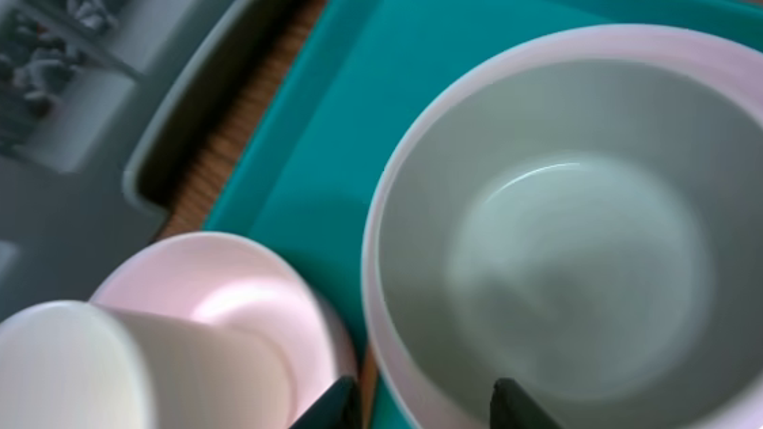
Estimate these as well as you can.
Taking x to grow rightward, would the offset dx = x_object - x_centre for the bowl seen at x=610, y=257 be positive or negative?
Positive.

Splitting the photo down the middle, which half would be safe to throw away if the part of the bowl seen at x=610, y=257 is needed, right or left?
Left.

